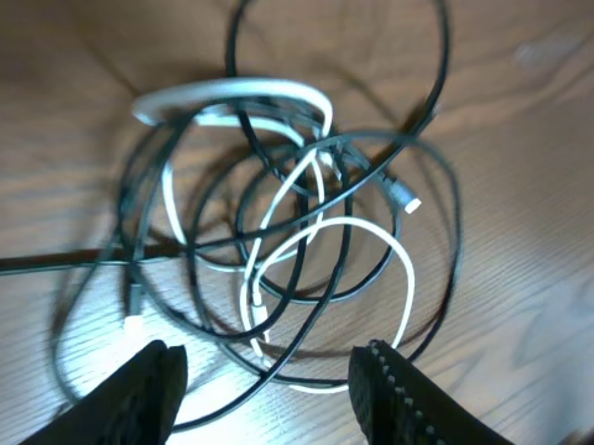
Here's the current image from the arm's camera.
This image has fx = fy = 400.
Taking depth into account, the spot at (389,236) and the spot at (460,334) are 12.5 centimeters apart.
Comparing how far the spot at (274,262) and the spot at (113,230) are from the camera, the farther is the spot at (274,262).
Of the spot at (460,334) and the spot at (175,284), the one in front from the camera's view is the spot at (175,284).
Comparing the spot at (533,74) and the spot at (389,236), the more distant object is the spot at (533,74).
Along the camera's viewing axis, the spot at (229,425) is 23.5 centimeters out.
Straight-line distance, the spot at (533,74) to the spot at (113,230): 32.9 centimeters.
